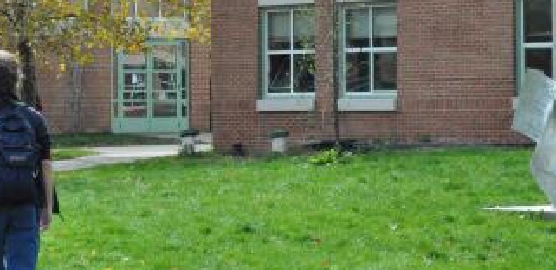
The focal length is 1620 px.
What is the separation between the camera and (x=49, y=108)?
48412 millimetres

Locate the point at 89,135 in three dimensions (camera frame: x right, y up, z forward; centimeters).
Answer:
(-533, -3, 4601)

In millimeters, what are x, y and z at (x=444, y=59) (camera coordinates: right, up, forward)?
(2992, 1356, 29116)

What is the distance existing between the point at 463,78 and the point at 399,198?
395 inches

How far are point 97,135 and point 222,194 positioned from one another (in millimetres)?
25741

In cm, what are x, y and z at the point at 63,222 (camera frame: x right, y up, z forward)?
(-240, -98, 1821)

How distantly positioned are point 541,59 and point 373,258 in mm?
14936

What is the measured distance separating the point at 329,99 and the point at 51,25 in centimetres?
586

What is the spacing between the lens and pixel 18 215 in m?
9.33

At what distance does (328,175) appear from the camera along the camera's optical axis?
74.6ft

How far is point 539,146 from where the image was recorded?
1758cm

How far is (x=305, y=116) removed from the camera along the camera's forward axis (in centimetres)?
3112

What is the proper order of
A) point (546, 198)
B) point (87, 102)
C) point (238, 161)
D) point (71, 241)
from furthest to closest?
point (87, 102), point (238, 161), point (546, 198), point (71, 241)

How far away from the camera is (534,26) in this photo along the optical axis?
28.6m

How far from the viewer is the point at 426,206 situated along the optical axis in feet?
60.6

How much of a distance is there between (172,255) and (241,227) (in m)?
2.06

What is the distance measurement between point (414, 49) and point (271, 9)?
3554 millimetres

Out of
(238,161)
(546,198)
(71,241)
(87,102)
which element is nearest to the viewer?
(71,241)

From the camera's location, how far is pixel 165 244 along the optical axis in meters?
15.4

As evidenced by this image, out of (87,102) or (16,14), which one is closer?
(16,14)

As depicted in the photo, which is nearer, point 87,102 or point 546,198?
point 546,198

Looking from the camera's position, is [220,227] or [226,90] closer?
[220,227]

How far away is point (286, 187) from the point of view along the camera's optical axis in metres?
21.3
